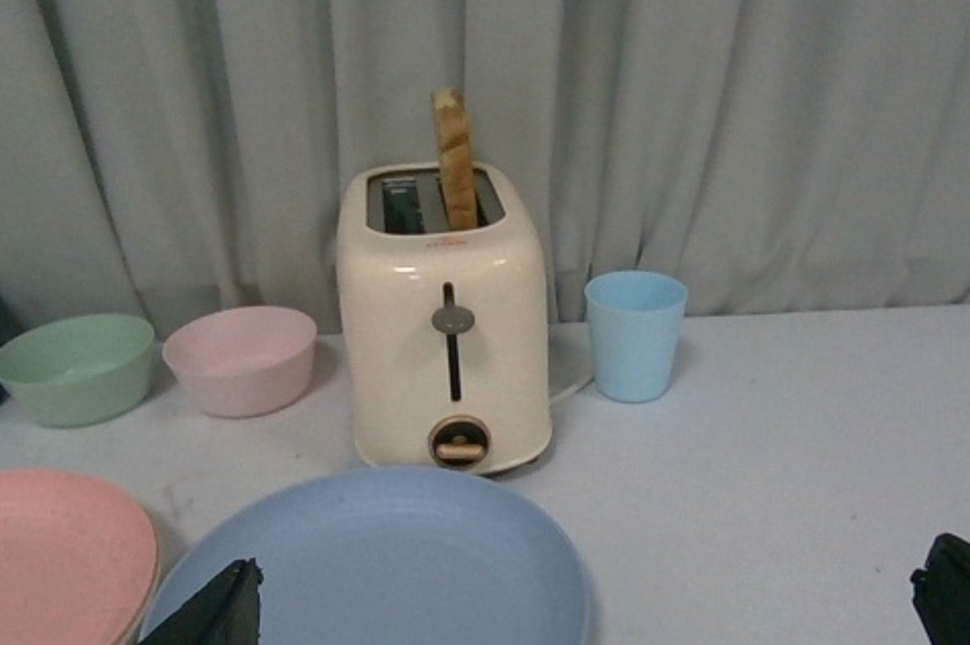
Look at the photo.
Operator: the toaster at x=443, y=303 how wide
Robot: Around 0.127 meters across.
